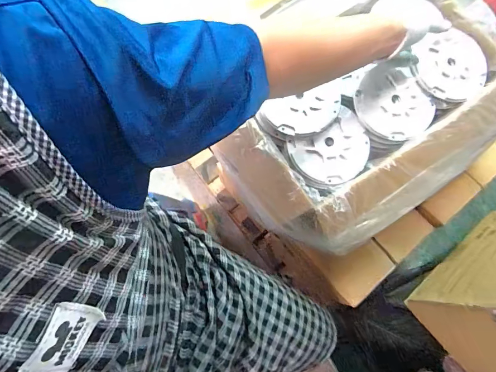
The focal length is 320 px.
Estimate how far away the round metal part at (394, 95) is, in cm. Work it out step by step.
Endpoints: (376, 64), (415, 136)
True size: about 14.1 cm
Size in pixels = sqrt((415 - 376)^2 + (136 - 64)^2) = 82 px
Distance = focal length * true size / size in pixels = 320 * 14.1 / 82 = 55.0 cm
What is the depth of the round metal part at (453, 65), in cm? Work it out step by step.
Endpoints: (452, 27), (452, 104)
True size: about 13.3 cm
Size in pixels = 104 - 27 = 77 px
Distance = focal length * true size / size in pixels = 320 * 13.3 / 77 = 55.3 cm
